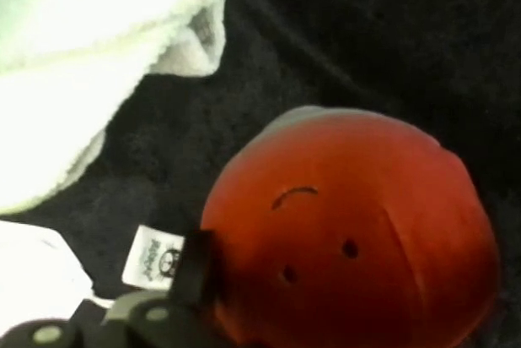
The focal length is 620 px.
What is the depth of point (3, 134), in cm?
14.8
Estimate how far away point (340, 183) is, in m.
0.143
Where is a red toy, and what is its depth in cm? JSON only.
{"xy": [348, 221], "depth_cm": 14.1}
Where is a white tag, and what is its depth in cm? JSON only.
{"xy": [157, 245], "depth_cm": 20.7}
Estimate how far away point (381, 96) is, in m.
0.200
